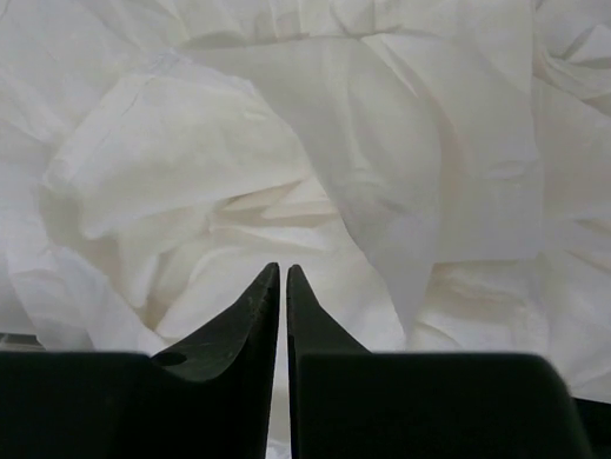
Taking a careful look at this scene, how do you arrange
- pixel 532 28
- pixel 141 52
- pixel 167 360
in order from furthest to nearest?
pixel 141 52
pixel 532 28
pixel 167 360

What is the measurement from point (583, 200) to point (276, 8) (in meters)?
0.17

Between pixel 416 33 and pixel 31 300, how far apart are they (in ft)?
1.11

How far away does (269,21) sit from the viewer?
0.20 metres

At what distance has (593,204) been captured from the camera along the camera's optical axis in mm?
221

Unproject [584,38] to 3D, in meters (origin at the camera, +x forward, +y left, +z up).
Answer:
(0.183, -0.113, 0.077)

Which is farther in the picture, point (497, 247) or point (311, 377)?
point (497, 247)

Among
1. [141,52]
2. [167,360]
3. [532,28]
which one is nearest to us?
[167,360]

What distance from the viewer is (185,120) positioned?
241 millimetres

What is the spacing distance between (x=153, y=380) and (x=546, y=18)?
206 mm

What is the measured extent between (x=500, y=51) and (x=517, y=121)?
1.25 inches

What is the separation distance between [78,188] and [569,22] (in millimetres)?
269

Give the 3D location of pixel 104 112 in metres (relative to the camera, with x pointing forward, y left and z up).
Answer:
(0.249, 0.110, 0.064)

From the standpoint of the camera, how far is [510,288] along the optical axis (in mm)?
188

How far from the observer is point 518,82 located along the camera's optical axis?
7.76 inches

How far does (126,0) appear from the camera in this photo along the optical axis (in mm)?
212

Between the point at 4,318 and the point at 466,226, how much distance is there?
377 mm

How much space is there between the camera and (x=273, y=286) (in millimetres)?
129

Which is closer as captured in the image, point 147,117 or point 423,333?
point 423,333

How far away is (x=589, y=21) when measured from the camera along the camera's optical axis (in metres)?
0.18

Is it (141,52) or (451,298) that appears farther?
(141,52)

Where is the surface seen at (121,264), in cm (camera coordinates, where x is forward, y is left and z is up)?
(25.3, 10.1, -1.9)

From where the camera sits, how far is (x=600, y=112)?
0.649 feet
